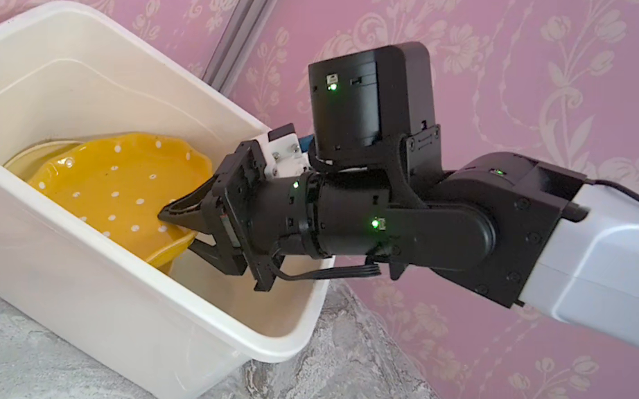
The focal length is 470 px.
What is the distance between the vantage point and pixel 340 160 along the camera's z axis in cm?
31.9

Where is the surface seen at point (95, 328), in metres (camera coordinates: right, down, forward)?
(-0.197, 0.106, 0.371)

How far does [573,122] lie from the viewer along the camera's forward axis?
0.588 metres

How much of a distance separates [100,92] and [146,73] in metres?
0.059

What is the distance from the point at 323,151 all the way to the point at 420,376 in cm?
44.3

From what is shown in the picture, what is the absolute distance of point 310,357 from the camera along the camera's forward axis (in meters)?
0.570

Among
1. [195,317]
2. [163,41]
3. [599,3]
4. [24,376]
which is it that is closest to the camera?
[195,317]

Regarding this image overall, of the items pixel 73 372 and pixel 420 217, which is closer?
pixel 420 217

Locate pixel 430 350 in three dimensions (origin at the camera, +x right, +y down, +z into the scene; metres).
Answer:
(0.152, 0.209, 0.722)

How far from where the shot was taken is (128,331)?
36.1 cm

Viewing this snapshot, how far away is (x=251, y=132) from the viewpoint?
0.480m

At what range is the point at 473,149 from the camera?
2.103ft

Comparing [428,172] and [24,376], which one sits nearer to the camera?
[428,172]

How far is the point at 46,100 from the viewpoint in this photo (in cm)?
44.3

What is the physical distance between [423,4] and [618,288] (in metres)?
0.448

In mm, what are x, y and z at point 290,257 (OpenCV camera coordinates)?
(-28, 48, 416)

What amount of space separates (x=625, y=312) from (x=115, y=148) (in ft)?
1.330

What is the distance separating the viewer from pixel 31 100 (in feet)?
1.372

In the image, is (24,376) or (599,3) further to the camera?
(599,3)

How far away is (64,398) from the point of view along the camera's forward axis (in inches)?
14.34

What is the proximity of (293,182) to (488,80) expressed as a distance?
350 mm

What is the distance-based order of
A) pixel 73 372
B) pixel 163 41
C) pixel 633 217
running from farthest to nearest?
pixel 163 41 > pixel 73 372 > pixel 633 217

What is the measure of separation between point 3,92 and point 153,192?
0.505 feet
